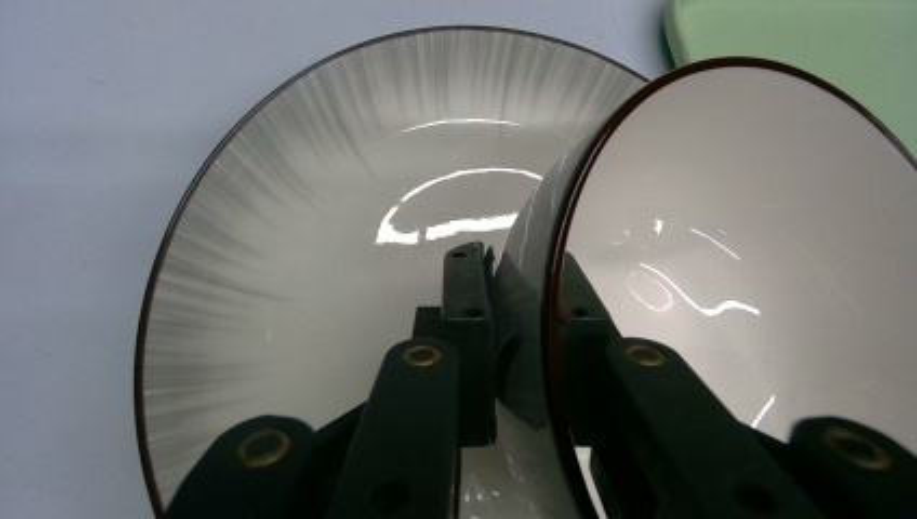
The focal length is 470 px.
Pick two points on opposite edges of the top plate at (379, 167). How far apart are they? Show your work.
True size ≈ 14.7 cm
Opposite edges: (141, 441), (505, 30)
Size in the image = √((505 − 141)² + (441 − 30)²) = 549 px
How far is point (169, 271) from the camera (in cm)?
11.1
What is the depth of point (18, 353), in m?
0.119
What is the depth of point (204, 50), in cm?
15.0
